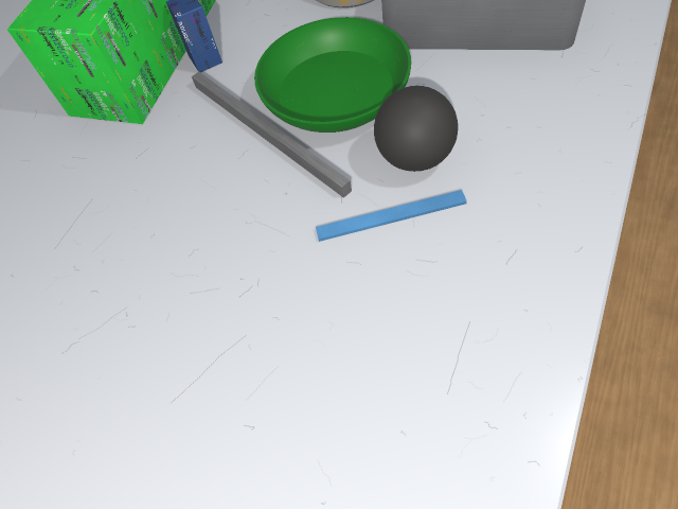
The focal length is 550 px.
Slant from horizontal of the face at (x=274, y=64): 59°
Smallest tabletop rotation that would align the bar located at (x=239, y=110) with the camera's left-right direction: 46°
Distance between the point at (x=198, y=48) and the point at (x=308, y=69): 9.5 centimeters
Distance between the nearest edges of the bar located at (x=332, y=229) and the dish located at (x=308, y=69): 6.8 centimeters
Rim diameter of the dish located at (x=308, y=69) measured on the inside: 11.6 centimeters
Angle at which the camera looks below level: 57°
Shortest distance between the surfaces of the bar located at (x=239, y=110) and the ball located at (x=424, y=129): 2.8 centimeters
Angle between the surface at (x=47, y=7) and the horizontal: 0°
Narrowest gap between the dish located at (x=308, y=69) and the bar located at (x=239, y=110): 0.7 centimeters
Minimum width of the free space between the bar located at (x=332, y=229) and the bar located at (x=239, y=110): 2.1 centimeters
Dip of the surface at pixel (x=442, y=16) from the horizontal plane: 90°
